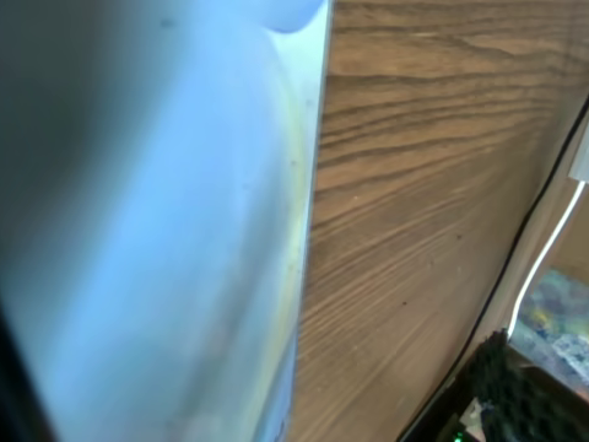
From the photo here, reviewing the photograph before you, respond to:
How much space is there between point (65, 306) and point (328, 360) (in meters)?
0.120

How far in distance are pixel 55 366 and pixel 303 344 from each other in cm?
9.0

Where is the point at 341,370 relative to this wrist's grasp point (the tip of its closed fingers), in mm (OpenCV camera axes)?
(17, 34, 86)

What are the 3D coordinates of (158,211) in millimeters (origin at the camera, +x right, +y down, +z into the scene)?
(-24, -2, 72)

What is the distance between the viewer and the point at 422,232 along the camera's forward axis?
0.180 metres

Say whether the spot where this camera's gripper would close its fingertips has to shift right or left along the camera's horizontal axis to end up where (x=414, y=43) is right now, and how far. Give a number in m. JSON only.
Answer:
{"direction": "right", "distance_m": 0.030}

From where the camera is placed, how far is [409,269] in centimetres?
18.8

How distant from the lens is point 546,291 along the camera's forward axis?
84.3cm

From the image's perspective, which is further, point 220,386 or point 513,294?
point 513,294

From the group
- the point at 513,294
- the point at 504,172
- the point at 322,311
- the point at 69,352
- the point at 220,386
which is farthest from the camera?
the point at 513,294

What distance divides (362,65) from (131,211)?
6.7 centimetres

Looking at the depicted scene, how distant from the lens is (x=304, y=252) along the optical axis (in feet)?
0.385

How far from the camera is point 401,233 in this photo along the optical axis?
0.163 metres

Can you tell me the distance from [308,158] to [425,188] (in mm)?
80

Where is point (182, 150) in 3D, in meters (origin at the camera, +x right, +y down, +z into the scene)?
(-0.019, -0.012, 0.071)

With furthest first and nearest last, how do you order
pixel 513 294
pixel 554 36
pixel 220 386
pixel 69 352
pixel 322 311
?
pixel 513 294, pixel 554 36, pixel 322 311, pixel 220 386, pixel 69 352

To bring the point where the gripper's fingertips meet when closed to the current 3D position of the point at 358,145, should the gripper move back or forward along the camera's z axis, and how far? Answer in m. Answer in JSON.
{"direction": "forward", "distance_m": 0.020}

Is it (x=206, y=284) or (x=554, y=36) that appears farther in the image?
(x=554, y=36)

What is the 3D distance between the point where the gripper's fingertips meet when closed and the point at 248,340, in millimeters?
22

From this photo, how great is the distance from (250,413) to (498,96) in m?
0.166

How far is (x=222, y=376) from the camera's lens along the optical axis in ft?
0.346

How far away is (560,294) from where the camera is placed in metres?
0.823

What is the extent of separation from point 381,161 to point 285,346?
0.222 feet

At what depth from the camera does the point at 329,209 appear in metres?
0.119

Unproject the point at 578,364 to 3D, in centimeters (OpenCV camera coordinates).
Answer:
(63.0, 31.8, 83.7)

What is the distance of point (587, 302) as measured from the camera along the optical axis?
0.788 meters

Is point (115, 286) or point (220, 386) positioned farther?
point (220, 386)
